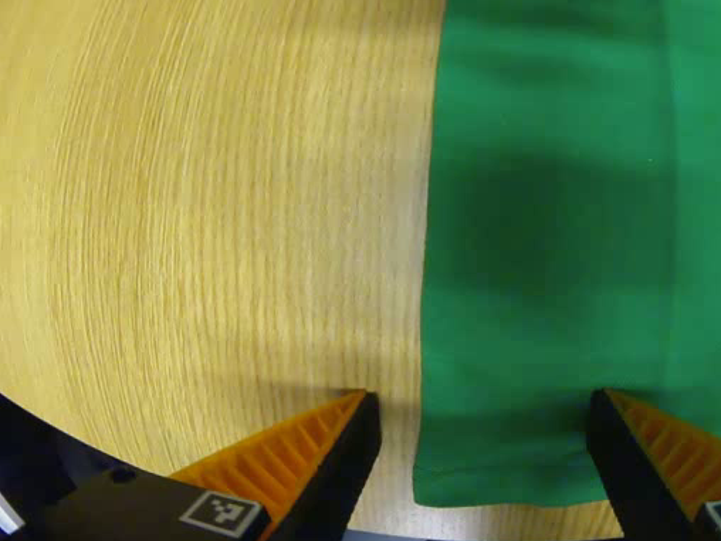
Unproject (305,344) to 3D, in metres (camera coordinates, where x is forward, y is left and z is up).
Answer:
(0.179, 0.023, -0.033)

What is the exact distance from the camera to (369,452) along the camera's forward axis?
0.152 m

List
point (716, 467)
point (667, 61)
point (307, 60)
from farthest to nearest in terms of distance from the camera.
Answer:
point (307, 60)
point (667, 61)
point (716, 467)

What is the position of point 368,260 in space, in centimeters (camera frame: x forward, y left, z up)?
(16.5, -0.3, 0.4)

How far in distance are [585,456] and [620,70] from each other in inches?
6.61

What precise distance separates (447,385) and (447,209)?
7.3 cm

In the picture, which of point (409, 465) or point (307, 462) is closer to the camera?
point (307, 462)

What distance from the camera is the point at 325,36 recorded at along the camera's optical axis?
0.156 m

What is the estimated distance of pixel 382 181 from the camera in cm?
15.8

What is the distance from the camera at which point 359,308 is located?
170 mm

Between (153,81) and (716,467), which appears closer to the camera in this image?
(716,467)

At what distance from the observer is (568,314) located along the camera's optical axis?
0.142m

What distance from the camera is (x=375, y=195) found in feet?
0.526

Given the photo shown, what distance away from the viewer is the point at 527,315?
147 mm

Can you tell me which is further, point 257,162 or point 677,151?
point 257,162

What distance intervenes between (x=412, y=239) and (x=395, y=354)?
0.049 meters

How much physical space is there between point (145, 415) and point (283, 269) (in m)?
0.134

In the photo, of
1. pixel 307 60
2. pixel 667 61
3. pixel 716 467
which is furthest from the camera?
pixel 307 60

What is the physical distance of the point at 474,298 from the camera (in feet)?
0.500

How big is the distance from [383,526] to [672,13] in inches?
11.12

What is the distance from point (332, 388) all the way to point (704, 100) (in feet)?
0.621

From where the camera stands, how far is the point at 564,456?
15.2 centimetres

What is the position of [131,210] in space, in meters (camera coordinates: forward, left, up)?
(0.195, 0.111, 0.027)
